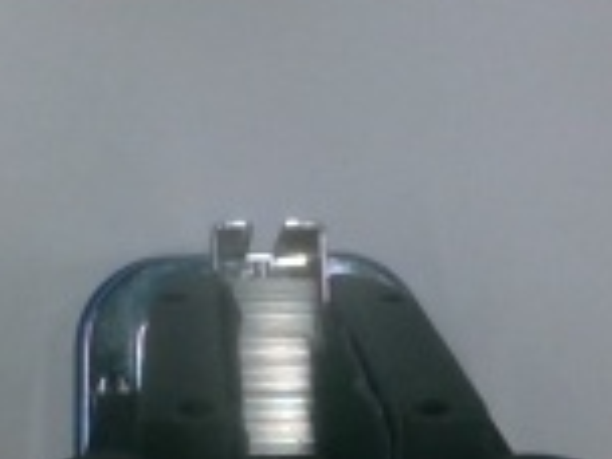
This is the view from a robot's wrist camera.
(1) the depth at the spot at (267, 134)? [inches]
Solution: Somewhere near 6.5 in.
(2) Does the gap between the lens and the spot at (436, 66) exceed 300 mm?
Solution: No.
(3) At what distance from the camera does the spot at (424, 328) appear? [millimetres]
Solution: Roughly 91 mm from the viewpoint.
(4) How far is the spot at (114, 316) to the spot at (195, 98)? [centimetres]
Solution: Looks like 5.6 cm.
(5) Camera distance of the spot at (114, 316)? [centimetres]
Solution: About 12.5 cm from the camera.
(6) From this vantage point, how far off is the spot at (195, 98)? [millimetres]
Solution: 166 mm or so.
